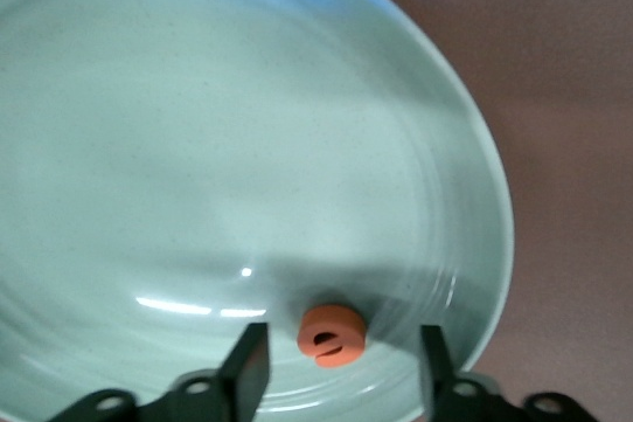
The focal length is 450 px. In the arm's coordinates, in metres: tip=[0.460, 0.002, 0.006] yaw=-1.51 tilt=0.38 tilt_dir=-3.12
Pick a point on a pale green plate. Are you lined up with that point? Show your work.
Pale green plate: at (240, 144)
Spot straight below the gripper: (347, 346)
Error right in the picture ≈ -0.029 m
Error up in the picture ≈ 0.078 m
Picture right, in the arm's axes = (cos(yaw), sin(yaw)) = (cos(-1.51), sin(-1.51)) = (0.061, -0.998)
Picture up, in the arm's axes = (-sin(yaw), cos(yaw)) = (0.998, 0.061)
Move = error right × picture right + error up × picture up = -0.029 × (0.061, -0.998) + 0.078 × (0.998, 0.061) = (0.076, 0.034) m
Target = tip + move = (0.460, 0.002) + (0.076, 0.034) = (0.536, 0.036) m
Length of the move = √(0.076² + 0.034²) = 0.083 m
Lined up (within 0.02 m)? 0.083 ≥ 0.02, so no
